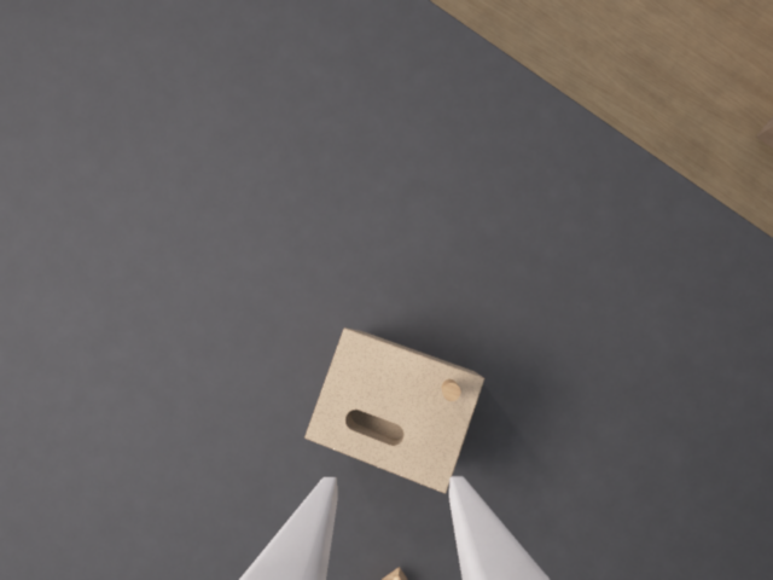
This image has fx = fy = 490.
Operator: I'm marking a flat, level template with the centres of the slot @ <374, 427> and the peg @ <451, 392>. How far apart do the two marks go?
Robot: About 5.3 centimeters
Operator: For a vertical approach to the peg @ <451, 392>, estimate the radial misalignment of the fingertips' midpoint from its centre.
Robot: About 3.3 centimeters
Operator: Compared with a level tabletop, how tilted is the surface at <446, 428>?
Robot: About 0 degrees
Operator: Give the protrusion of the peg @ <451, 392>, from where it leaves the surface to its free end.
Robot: About 3.1 centimeters
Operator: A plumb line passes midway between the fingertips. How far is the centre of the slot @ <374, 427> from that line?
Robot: About 2.3 centimeters
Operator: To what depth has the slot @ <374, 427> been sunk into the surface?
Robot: About 2.4 centimeters
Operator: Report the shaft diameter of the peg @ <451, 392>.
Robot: About 1.0 centimeters
